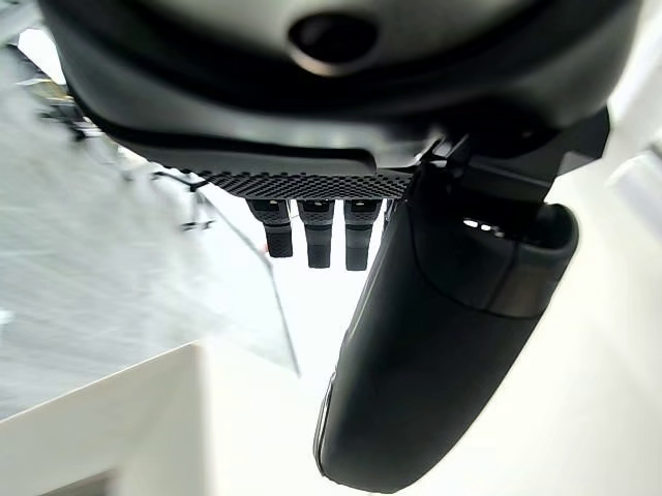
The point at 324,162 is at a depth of 0.067 m.
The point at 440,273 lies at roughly 0.061 m from the camera.
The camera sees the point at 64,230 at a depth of 0.897 m.
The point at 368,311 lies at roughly 0.075 m from the camera.
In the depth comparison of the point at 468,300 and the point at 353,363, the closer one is the point at 468,300.
